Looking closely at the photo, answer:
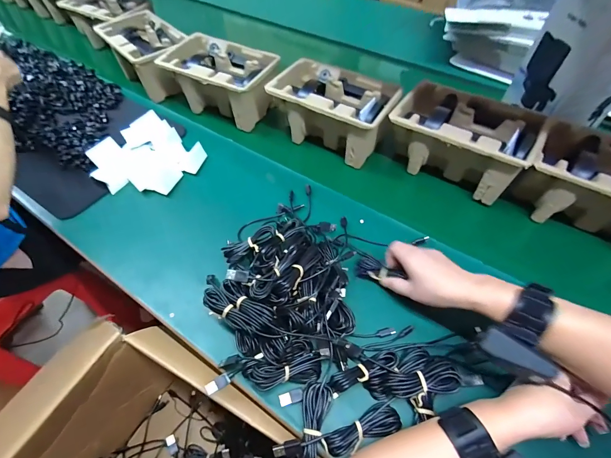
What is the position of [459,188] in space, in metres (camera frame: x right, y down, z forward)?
(0.282, -0.073, 0.586)

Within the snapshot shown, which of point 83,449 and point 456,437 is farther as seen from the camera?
point 83,449

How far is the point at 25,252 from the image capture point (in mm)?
693

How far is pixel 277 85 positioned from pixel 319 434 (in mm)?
571

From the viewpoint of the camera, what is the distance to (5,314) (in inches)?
27.99

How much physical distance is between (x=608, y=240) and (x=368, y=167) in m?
0.417

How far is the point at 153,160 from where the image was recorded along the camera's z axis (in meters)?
0.592

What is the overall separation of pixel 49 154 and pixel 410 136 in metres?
0.704

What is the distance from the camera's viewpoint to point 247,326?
37.7 centimetres

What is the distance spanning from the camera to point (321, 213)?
0.547 meters

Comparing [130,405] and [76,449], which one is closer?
[76,449]

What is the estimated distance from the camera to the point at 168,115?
2.278ft

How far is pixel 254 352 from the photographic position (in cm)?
38.8

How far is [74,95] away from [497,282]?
90.8 cm

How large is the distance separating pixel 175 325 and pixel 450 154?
0.523m

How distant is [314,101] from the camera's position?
0.562 metres

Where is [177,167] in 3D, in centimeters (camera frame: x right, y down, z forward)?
(-24.7, -11.7, 59.3)

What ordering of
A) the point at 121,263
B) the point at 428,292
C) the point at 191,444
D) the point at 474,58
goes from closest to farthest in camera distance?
the point at 428,292 → the point at 121,263 → the point at 191,444 → the point at 474,58

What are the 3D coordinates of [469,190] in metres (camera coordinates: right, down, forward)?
(0.302, -0.071, 0.592)

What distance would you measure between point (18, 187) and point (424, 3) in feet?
6.821

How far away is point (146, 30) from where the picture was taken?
746 millimetres

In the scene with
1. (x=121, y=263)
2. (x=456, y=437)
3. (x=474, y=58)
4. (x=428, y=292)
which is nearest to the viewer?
(x=456, y=437)

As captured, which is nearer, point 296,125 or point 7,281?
point 296,125
